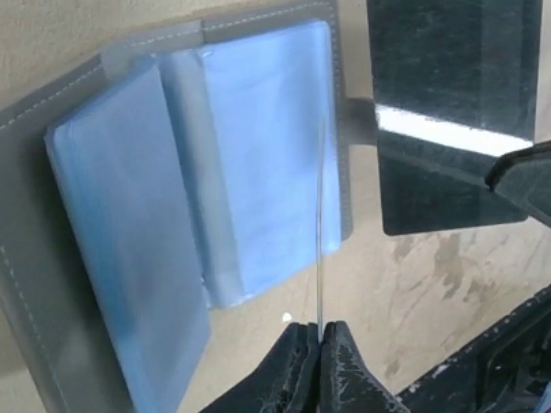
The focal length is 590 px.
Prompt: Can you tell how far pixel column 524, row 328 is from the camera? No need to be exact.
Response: ~42cm

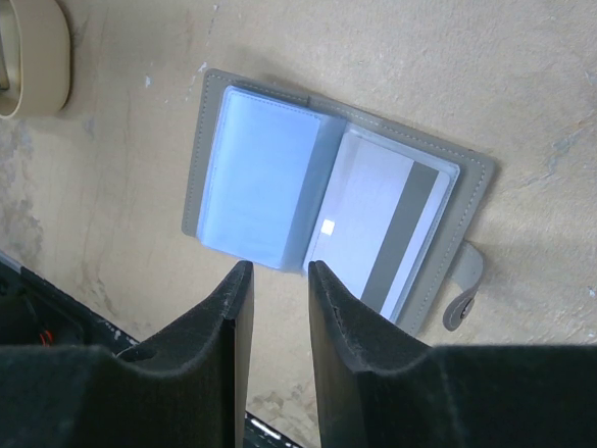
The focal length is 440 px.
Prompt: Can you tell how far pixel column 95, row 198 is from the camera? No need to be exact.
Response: ~38cm

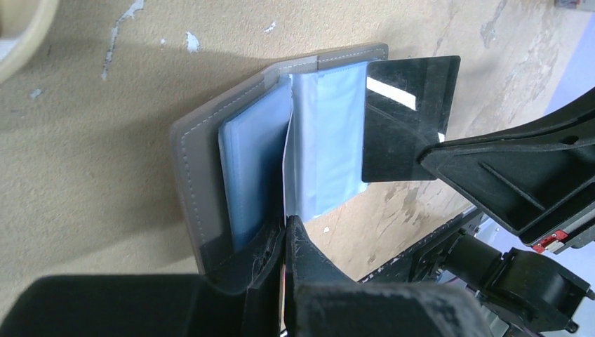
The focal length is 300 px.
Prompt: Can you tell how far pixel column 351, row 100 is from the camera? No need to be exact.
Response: ~17cm

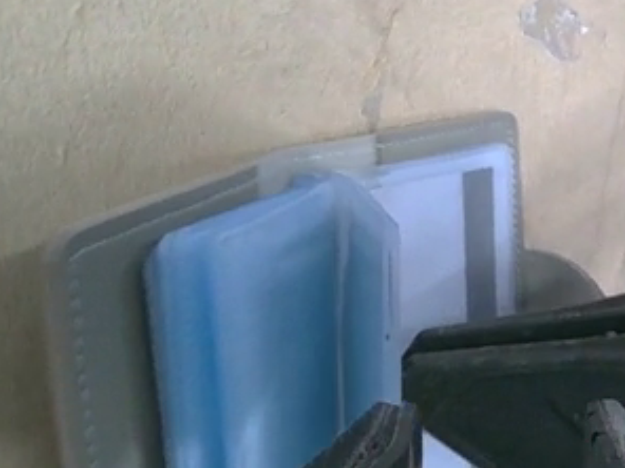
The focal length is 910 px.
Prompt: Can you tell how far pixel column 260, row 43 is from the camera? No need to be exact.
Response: ~20cm

